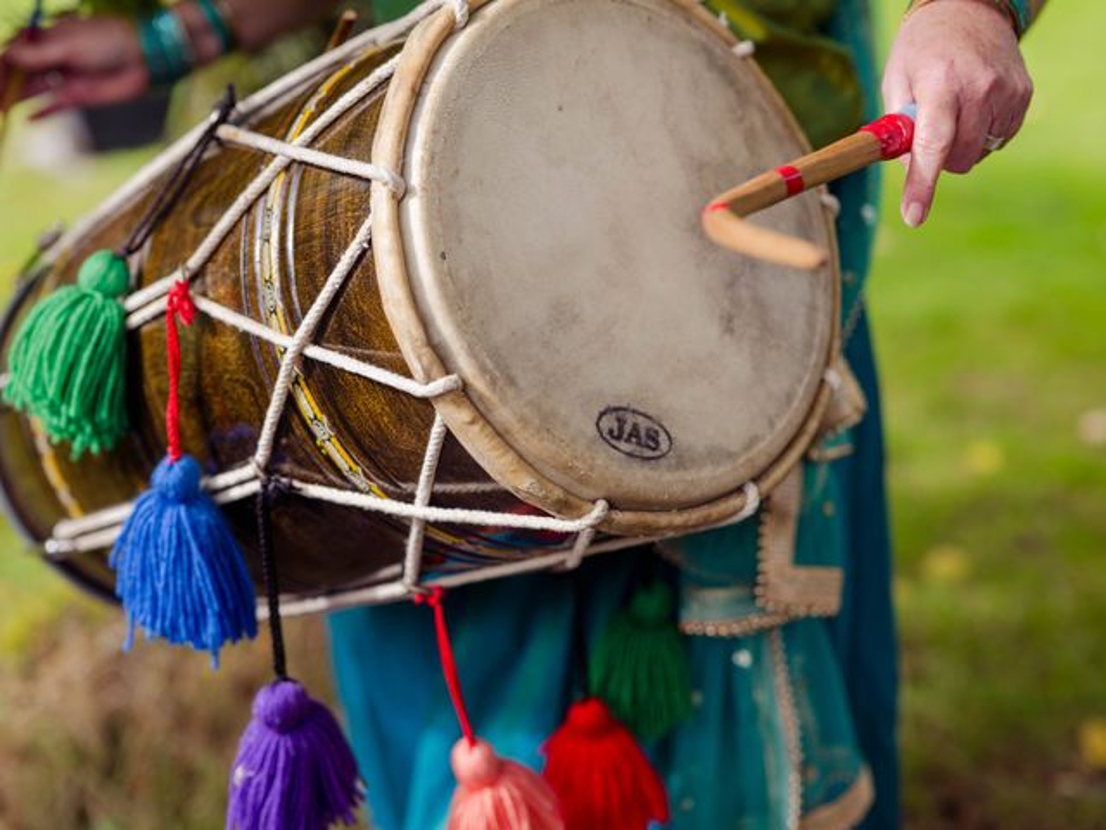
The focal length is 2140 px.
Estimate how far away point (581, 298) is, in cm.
124.6
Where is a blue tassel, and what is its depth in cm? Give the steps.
Pixel: (182, 566)
Opposite edges: (158, 466), (213, 663)
Apparent size = √((213 - 158)² + (663 - 466)²) = 205 px
Physical size ≈ 12.7 cm
Distance from the camera = focal length · physical size / apparent size = 2140 · 12.7 / 205 = 132.6 cm
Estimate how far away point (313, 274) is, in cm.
126.0
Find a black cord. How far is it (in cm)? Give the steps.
Pixel: (272, 571)
Opposite edges: (265, 478), (280, 678)
Apparent size = √((280 - 265)² + (678 - 478)²) = 201 px
Physical size ≈ 12.6 cm
Distance from the camera = focal length · physical size / apparent size = 2140 · 12.6 / 201 = 134.1 cm
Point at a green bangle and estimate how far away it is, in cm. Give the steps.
Pixel: (165, 47)
Opposite edges: (158, 12), (171, 82)
Apparent size = √((171 - 158)² + (82 - 12)²) = 71 px
Physical size ≈ 5.4 cm
Distance from the camera = focal length · physical size / apparent size = 2140 · 5.4 / 71 = 162.8 cm
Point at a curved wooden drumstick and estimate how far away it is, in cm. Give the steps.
Pixel: (797, 182)
Opposite edges: (719, 244), (913, 116)
Apparent size = √((913 - 719)² + (244 - 116)²) = 232 px
Physical size ≈ 12.5 cm
Distance from the camera = focal length · physical size / apparent size = 2140 · 12.5 / 232 = 115.3 cm
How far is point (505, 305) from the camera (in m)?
1.213
